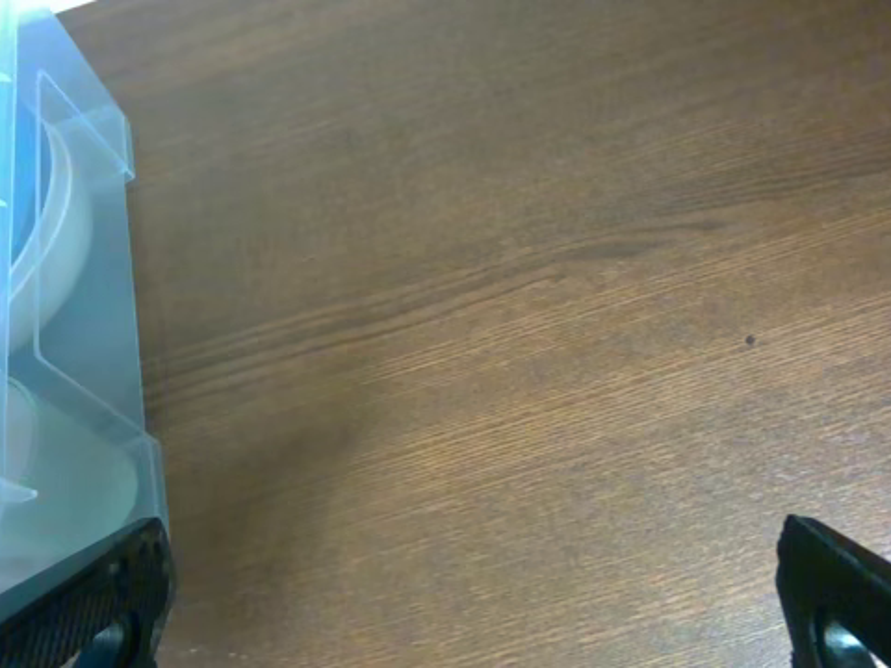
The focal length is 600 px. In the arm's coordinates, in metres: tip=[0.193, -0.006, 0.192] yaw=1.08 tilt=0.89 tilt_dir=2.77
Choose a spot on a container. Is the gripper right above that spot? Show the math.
Container: pixel (54, 485)
Spot straight below the gripper: (524, 600)
Error right in the image ≈ -0.189 m
Error up in the image ≈ 0.040 m
Image right, in the arm's axes = (cos(yaw), sin(yaw)) = (cos(1.08), sin(1.08)) = (0.471, 0.882)
Image up, in the arm's axes = (-sin(yaw), cos(yaw)) = (-0.882, 0.471)
Move = error right × image right + error up × image up = -0.189 × (0.471, 0.882) + 0.040 × (-0.882, 0.471) = (-0.124, -0.148) m
New position = tip + move = (0.193, -0.006) + (-0.124, -0.148) = (0.069, -0.154) m
Distance to move = √((-0.124)² + (-0.148)²) = 0.193 m
Lined up (within 0.02 m)? 0.193 ≥ 0.02, so no
